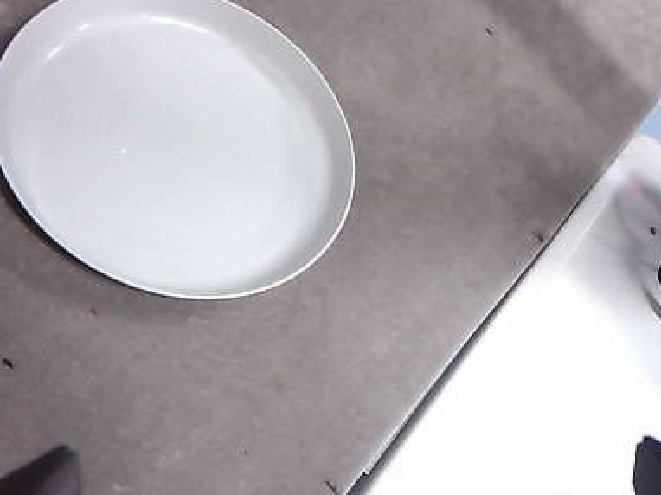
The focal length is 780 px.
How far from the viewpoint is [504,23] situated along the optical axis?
580mm

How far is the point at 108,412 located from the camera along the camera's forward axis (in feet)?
1.16

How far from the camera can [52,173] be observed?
387mm

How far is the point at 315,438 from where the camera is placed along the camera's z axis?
1.268 ft

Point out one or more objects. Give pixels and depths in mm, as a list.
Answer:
- grey plate [170, 137]: 423 mm

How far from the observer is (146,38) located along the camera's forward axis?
44.1 centimetres

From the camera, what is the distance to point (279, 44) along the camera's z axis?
462mm

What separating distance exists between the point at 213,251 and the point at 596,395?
250 mm

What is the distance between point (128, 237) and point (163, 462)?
11.0 centimetres

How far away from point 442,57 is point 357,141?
10.7 cm

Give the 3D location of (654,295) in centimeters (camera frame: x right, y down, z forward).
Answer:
(22.2, 3.3, 53.0)

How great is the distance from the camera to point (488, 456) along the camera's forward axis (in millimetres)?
428

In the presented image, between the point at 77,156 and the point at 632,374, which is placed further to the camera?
the point at 632,374

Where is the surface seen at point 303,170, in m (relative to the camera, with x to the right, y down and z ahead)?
(-0.015, -0.044, 0.448)

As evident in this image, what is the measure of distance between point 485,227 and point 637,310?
125mm

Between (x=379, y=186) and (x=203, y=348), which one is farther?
(x=379, y=186)

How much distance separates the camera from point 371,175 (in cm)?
47.1

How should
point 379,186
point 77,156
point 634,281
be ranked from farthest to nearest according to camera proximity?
1. point 634,281
2. point 379,186
3. point 77,156
